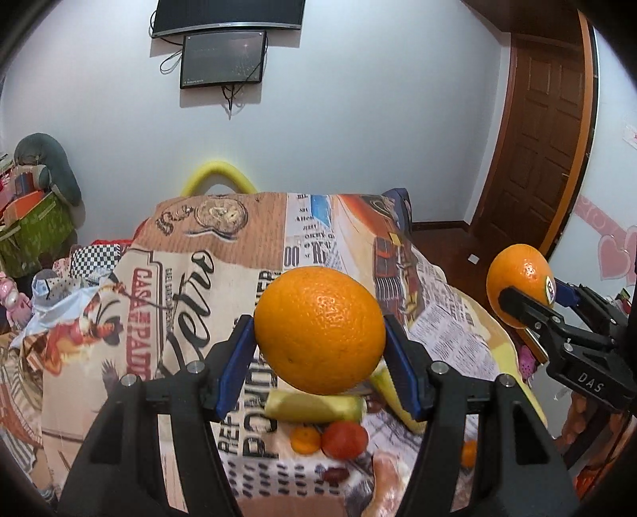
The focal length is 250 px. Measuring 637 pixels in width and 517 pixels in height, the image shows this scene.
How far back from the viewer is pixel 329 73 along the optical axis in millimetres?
1020

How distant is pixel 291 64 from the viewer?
93.9cm

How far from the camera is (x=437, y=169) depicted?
5.298 feet

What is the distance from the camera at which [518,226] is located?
148.3 cm

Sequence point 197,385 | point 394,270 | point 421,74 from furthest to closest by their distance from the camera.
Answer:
point 421,74, point 394,270, point 197,385

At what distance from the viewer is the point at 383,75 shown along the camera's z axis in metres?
1.091

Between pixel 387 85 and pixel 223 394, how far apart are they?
1553 millimetres

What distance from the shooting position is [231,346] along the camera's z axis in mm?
86

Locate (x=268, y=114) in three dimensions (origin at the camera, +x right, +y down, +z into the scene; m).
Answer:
(-0.252, -0.720, 1.074)

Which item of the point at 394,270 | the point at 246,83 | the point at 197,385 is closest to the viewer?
the point at 197,385

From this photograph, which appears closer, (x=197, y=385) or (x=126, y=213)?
(x=197, y=385)

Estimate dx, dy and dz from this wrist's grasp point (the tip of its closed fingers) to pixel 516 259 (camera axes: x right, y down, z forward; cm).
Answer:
(14.1, -3.2, 0.2)

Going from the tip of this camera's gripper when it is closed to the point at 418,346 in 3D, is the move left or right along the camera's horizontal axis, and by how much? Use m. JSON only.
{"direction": "right", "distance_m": 0.040}

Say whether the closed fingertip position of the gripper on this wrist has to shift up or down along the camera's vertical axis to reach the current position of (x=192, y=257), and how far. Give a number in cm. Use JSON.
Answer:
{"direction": "up", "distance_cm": 3.3}

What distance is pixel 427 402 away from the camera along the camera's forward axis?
60mm

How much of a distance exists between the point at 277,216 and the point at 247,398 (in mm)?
422

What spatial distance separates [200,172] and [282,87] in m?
0.602

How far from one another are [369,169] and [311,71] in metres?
0.705

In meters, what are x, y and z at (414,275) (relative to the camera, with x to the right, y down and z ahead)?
(0.202, 0.039, 0.489)

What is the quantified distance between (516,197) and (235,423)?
7.221ft

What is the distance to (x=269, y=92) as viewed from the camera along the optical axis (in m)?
1.004

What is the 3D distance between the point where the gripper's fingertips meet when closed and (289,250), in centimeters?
38.3

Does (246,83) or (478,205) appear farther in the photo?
(478,205)

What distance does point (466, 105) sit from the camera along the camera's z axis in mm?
1339

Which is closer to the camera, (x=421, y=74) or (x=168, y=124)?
(x=168, y=124)

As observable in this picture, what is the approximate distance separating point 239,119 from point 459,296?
3.907ft

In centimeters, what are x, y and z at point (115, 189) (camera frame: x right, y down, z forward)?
(-112.2, -37.0, 96.6)
